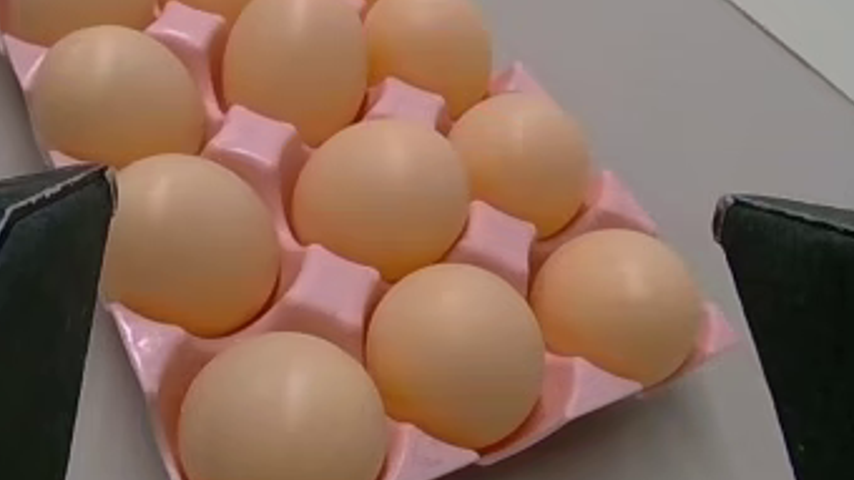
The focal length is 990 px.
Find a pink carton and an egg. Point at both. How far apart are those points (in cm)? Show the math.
Pink carton: pixel (325, 295), depth ≈ 21.9 cm
Egg: pixel (280, 420), depth ≈ 18.7 cm
Offset across the image ≈ 2.1 cm
Depth offset = 21.9 − 18.7 = 3.2 cm
Distance = √(offset across the image² + depth offset²) = √(2.1² + 3.2²) = 3.8 cm
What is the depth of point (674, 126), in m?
0.339
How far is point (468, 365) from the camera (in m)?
0.205
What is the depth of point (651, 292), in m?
0.226
